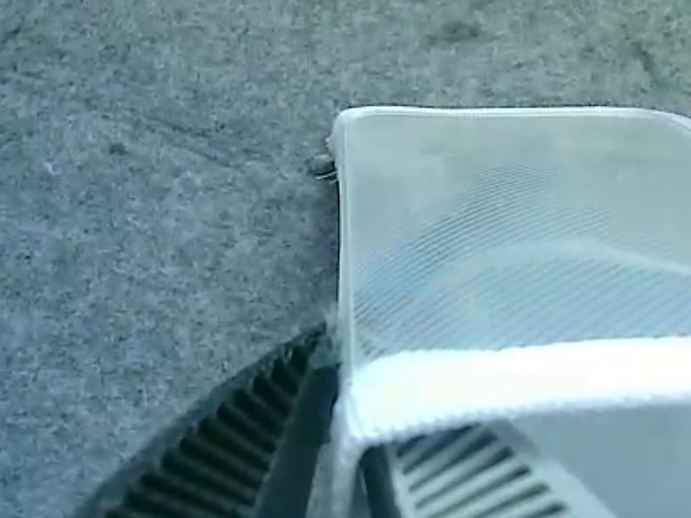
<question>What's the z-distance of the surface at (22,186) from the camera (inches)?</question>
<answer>Approximately 10.6in.</answer>
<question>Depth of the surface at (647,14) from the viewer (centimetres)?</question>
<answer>Approximately 29.2cm.</answer>
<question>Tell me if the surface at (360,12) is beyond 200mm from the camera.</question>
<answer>Yes.</answer>
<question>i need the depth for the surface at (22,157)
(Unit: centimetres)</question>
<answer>Approximately 27.2cm.</answer>
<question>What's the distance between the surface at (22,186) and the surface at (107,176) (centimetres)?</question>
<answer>Approximately 2.9cm.</answer>
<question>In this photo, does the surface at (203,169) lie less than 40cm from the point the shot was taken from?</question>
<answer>Yes.</answer>
